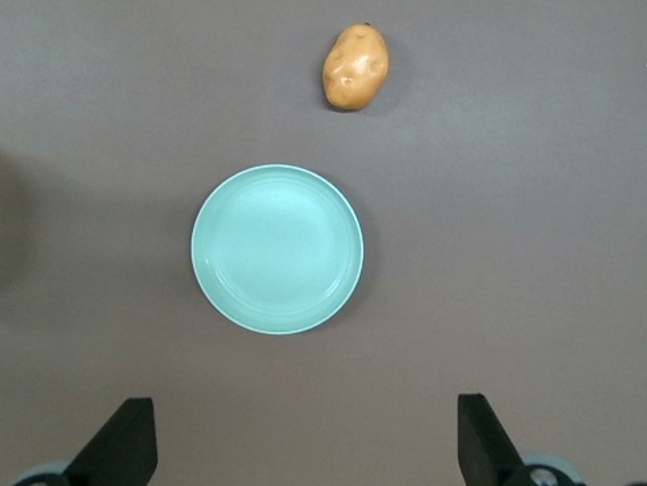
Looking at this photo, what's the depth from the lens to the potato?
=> It's 21.0 in away.
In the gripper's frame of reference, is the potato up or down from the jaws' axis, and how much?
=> 6.5 in up in the tool frame.
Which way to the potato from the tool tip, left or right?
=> Right for the potato.
